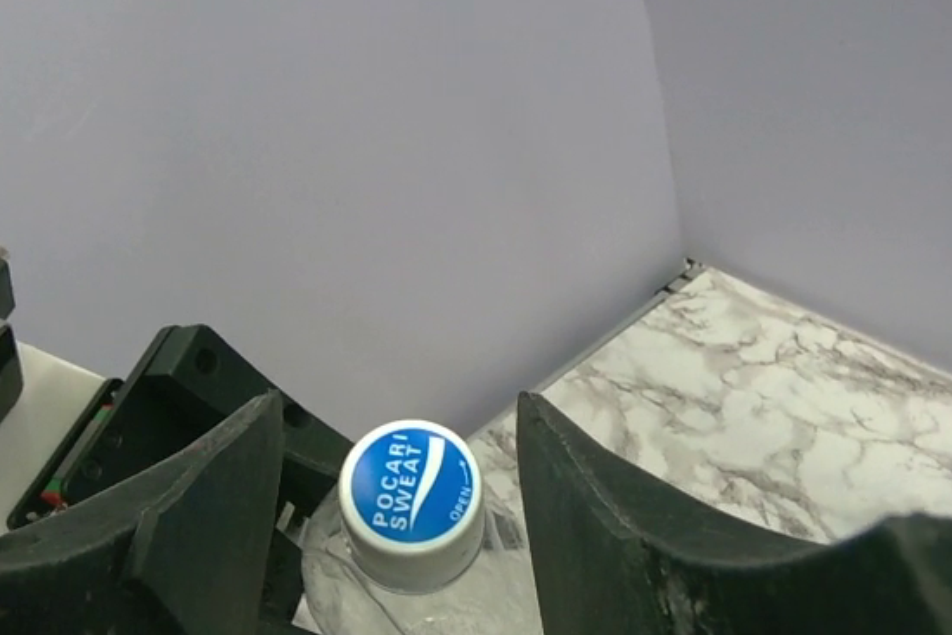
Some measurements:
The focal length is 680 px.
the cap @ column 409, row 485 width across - 3 centimeters
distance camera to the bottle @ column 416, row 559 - 13 centimeters
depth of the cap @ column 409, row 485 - 14 centimeters
